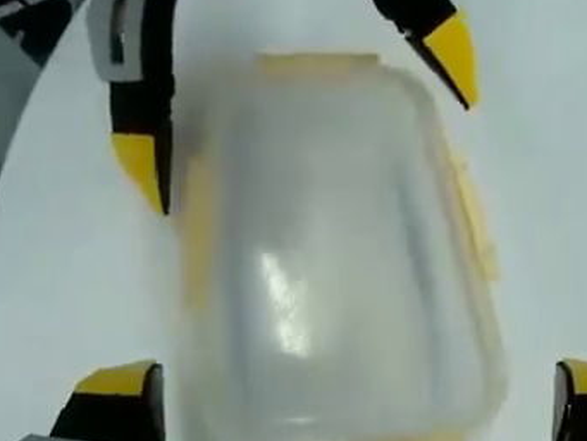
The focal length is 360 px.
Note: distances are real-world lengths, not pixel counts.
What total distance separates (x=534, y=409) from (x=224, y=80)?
12.34 inches

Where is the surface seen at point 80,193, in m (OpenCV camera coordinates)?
(-0.151, -0.015, 0.223)

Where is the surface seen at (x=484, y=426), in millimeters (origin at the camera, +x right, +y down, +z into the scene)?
(102, 121, 163)

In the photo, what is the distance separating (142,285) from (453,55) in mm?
200

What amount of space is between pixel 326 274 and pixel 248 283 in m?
0.04

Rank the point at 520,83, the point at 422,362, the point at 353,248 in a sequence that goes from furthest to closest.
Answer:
the point at 520,83 > the point at 353,248 > the point at 422,362

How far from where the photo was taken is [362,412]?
171 millimetres

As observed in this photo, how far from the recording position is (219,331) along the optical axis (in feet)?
0.62

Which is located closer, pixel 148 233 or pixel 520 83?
pixel 148 233

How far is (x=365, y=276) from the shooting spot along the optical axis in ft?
0.66

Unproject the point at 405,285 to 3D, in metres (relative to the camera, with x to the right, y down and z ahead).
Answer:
(0.063, 0.038, 0.198)

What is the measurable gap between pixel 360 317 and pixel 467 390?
76 millimetres

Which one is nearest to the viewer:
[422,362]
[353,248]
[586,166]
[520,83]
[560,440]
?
[560,440]

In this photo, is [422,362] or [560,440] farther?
[422,362]

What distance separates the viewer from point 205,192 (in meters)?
0.22

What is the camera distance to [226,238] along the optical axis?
210mm

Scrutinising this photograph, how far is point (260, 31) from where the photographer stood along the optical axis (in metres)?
0.29

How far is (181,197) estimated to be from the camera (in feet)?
0.73

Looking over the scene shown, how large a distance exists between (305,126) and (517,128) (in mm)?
173

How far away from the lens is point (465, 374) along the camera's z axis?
17.6cm

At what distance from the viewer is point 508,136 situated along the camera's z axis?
24.4 cm

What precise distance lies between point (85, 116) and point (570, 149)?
40.7cm

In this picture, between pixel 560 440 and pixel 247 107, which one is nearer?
pixel 560 440
